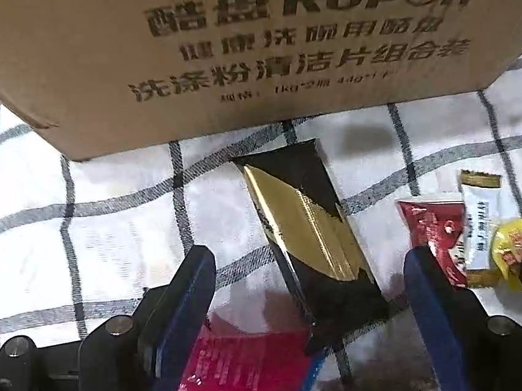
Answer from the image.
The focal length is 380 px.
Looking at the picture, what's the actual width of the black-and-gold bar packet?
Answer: 1.3 inches
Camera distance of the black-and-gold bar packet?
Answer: 5.7 inches
